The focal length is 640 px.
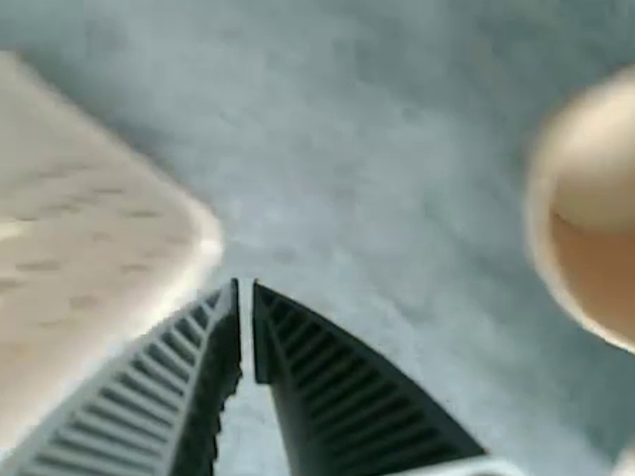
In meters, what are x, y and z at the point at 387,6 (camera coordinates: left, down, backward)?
(-0.023, -0.076, -0.208)

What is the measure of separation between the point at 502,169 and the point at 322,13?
0.082m

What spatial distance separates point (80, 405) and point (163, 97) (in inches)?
6.22

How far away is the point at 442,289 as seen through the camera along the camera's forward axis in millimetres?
245

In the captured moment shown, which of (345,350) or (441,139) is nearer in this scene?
(345,350)

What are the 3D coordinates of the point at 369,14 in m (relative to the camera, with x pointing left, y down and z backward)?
(-0.017, -0.074, -0.209)

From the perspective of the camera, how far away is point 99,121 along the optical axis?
0.235 metres

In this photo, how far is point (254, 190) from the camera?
0.238 m

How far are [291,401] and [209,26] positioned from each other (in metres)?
0.155

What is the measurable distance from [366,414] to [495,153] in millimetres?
153

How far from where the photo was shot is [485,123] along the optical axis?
0.722 feet

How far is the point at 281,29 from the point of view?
0.214 m

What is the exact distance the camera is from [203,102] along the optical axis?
0.227 metres

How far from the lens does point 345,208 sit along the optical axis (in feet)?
0.777

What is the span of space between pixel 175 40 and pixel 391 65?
0.076 meters

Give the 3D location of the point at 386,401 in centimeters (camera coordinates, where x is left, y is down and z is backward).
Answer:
(-1.0, 2.3, -9.3)

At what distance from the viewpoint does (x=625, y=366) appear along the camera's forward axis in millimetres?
251

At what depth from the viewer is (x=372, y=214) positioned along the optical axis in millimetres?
237

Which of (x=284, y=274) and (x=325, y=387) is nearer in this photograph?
(x=325, y=387)

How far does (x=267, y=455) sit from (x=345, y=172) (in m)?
0.131
